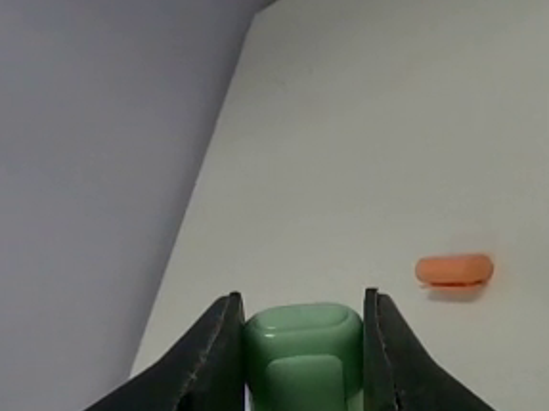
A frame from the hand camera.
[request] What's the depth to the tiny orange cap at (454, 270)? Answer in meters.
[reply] It's roughly 0.394 meters from the lens.
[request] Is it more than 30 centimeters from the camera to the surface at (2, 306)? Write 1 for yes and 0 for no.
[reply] 1
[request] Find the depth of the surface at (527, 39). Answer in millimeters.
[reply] Looks like 452 millimeters.
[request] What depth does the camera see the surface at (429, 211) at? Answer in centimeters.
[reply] Roughly 46.2 centimeters from the viewpoint.
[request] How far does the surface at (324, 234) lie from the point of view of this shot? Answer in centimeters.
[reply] 55.5 centimeters.
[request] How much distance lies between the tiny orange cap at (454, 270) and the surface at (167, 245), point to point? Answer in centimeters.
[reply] About 47.7 centimeters apart.
